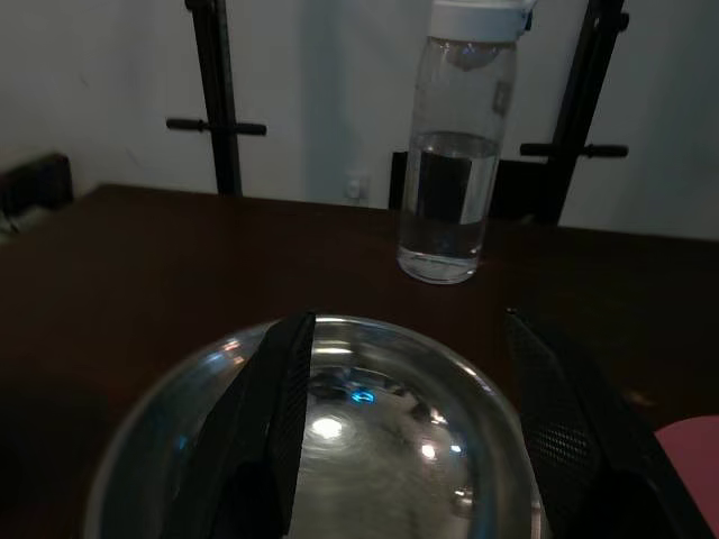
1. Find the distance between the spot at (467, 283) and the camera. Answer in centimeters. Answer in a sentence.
Seen from the camera, the spot at (467, 283) lies at a depth of 39.5 centimeters.
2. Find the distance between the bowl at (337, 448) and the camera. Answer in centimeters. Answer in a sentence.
Seen from the camera, the bowl at (337, 448) lies at a depth of 23.4 centimeters.
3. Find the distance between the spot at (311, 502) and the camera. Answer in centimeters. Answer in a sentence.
Seen from the camera, the spot at (311, 502) lies at a depth of 21.4 centimeters.
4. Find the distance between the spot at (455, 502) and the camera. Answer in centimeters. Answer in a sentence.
Seen from the camera, the spot at (455, 502) lies at a depth of 20.6 centimeters.
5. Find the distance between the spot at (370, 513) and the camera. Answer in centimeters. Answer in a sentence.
Seen from the camera, the spot at (370, 513) lies at a depth of 21.1 centimeters.
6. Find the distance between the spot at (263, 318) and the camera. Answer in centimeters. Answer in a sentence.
Seen from the camera, the spot at (263, 318) lies at a depth of 34.5 centimeters.
